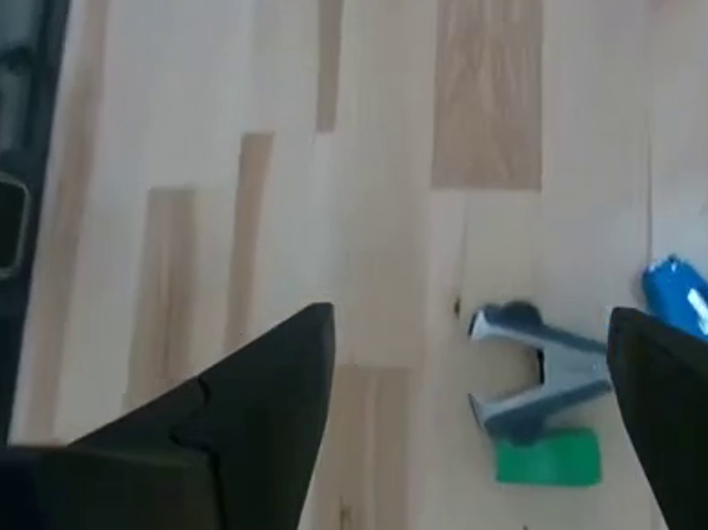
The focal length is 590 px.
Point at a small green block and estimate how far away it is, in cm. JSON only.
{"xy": [559, 461], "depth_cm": 20.7}
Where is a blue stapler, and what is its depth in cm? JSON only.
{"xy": [685, 301], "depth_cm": 21.4}
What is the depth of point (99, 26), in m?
0.291
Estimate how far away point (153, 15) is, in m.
0.287
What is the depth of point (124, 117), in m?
0.280
